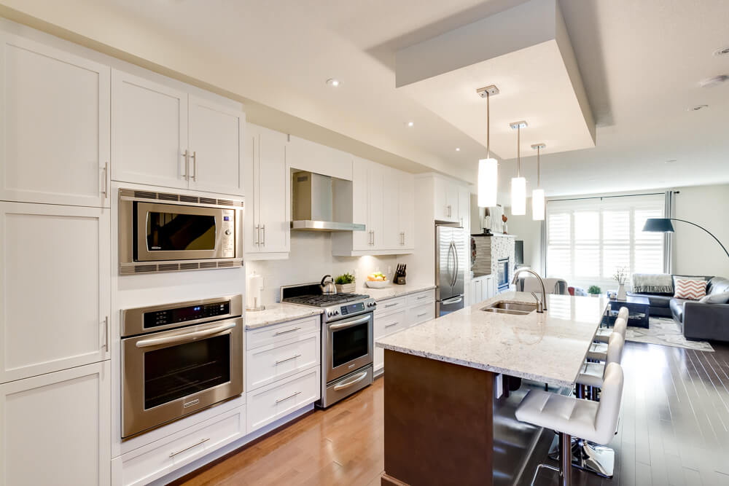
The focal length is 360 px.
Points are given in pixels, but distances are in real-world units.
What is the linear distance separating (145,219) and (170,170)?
33 cm

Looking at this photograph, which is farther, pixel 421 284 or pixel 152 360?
pixel 421 284

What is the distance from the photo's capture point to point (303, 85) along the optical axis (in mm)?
2658

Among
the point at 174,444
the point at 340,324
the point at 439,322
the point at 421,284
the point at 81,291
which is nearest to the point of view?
the point at 81,291

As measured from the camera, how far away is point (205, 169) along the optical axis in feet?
7.49

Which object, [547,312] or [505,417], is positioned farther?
[547,312]

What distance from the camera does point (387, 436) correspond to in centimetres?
210

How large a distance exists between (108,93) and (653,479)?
3.78 meters

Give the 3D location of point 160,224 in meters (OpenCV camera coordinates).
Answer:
(-1.16, -0.11, 2.06)

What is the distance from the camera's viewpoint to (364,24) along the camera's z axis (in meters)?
1.92

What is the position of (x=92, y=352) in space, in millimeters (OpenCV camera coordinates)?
(-1350, 542, 1809)

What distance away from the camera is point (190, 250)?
220cm

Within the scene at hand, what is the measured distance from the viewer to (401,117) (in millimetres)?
3309

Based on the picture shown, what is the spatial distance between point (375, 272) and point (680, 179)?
19.8 ft

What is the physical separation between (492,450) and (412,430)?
0.43 meters

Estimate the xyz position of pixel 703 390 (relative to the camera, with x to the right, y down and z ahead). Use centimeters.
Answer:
(328, 142, 353)

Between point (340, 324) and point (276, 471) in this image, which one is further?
point (340, 324)

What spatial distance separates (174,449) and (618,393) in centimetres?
234

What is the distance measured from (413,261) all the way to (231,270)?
9.74 feet

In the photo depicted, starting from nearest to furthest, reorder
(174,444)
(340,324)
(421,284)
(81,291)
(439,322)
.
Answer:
(81,291) < (174,444) < (439,322) < (340,324) < (421,284)

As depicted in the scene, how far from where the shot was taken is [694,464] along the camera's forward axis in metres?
2.35

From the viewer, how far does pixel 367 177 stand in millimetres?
4145

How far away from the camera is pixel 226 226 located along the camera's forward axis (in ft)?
7.82
